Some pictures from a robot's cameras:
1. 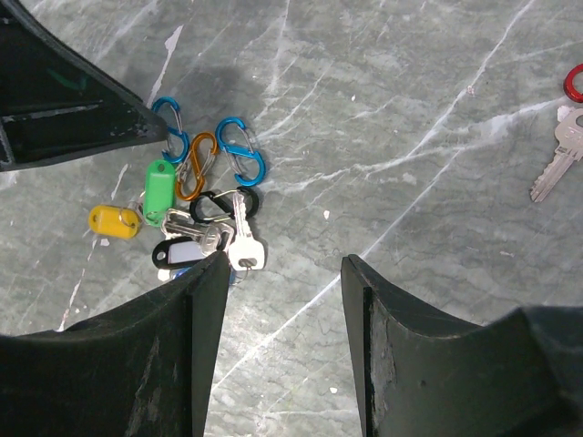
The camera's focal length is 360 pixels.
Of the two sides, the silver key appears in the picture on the right.
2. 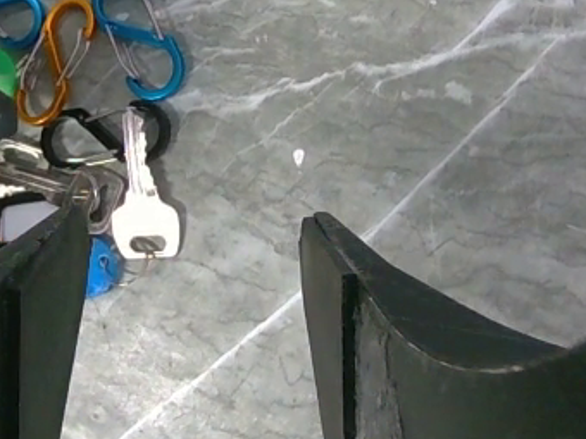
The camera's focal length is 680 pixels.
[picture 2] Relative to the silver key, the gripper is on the right.
